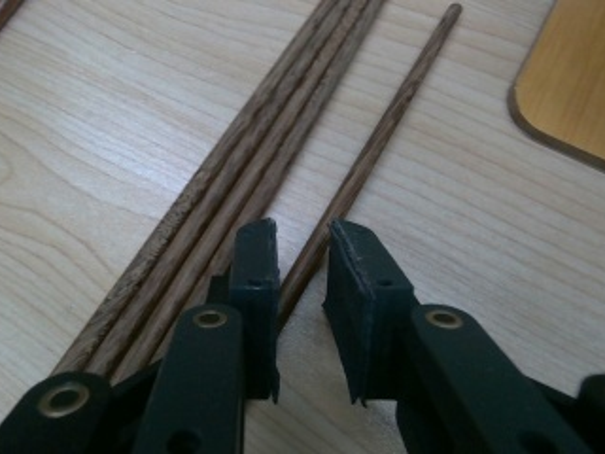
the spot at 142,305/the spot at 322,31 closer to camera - The spot at 142,305
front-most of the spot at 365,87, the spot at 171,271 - The spot at 171,271
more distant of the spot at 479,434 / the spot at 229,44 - The spot at 229,44
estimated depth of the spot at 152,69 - 134mm
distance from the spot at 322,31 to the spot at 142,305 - 104mm
